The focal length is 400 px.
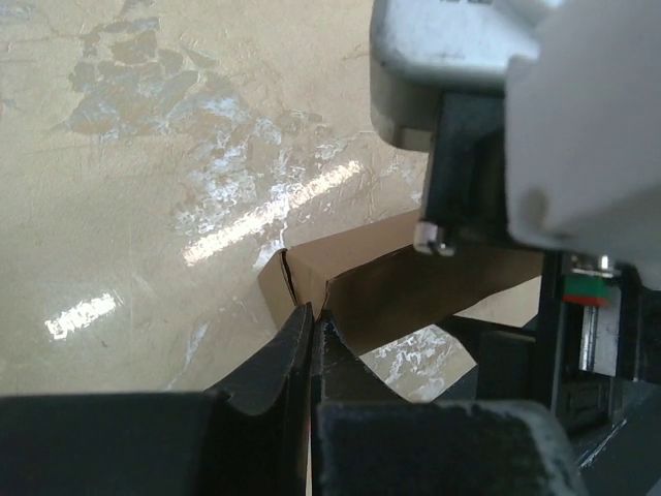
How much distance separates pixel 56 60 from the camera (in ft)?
0.79

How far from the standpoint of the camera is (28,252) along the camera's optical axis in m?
0.22

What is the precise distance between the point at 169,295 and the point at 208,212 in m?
0.06

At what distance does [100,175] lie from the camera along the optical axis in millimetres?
237

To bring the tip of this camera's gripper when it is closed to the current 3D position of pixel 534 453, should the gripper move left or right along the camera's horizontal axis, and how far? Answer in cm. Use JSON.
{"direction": "right", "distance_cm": 2.4}

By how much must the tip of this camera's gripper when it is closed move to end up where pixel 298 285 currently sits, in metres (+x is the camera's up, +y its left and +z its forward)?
(0.011, 0.007, 0.010)

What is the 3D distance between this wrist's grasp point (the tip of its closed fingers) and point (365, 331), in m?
0.02

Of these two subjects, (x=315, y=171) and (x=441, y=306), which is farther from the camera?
(x=315, y=171)

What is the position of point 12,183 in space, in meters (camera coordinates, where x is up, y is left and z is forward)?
(0.038, 0.183, 0.224)

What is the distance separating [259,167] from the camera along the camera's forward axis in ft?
0.86

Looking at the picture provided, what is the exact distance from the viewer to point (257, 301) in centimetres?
25.0

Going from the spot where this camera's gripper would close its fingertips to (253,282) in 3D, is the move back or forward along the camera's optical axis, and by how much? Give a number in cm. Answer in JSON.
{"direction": "forward", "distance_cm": 10.3}

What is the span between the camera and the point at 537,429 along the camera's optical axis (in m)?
0.03

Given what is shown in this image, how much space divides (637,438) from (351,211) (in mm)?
275

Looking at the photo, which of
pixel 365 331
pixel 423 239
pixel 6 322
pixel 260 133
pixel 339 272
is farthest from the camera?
pixel 260 133

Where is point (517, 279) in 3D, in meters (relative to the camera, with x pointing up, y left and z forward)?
(-0.013, -0.082, 0.181)

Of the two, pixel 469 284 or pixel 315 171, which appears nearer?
pixel 469 284

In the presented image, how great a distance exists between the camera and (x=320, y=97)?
0.28m

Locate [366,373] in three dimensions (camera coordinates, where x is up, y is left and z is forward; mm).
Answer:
(-27, -6, 88)

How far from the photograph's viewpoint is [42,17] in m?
0.24

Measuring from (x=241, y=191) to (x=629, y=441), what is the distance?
33.5 cm

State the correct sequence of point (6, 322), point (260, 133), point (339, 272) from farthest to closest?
point (260, 133) → point (6, 322) → point (339, 272)

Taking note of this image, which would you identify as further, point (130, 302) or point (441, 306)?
point (130, 302)

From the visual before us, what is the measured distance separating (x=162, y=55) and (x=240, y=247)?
5.28 inches

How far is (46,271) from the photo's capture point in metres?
0.22

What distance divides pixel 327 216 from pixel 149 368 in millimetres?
142

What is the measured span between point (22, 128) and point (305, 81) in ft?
0.57
